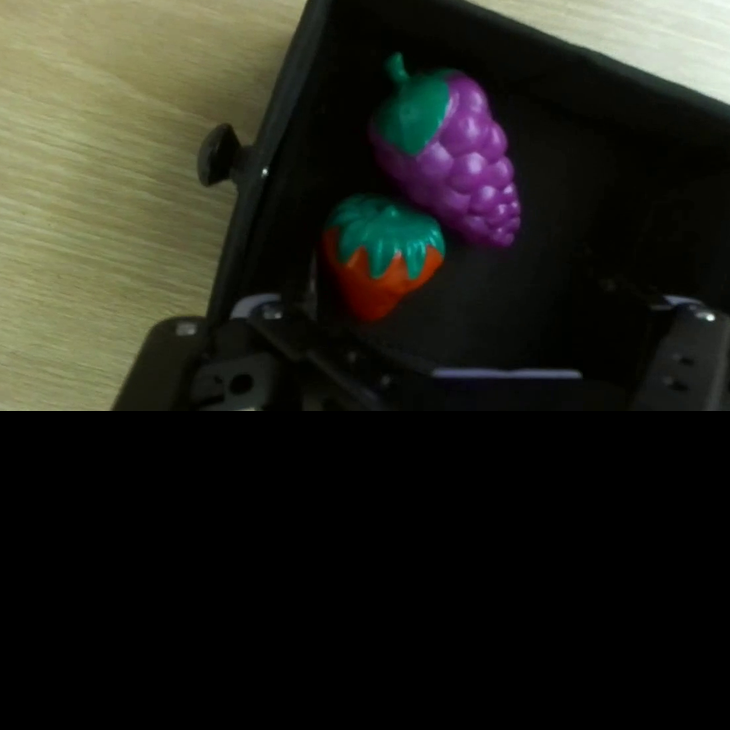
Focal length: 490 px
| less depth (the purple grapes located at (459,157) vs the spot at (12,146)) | The purple grapes located at (459,157) |
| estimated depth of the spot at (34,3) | 0.19 m |
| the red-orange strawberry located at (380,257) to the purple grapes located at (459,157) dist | 0.04 m |
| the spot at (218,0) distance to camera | 0.20 m |
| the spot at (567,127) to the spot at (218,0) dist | 0.16 m |
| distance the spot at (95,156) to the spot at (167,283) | 0.06 m |
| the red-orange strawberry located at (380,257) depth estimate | 0.16 m |
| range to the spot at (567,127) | 0.21 m |
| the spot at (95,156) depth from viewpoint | 0.20 m |
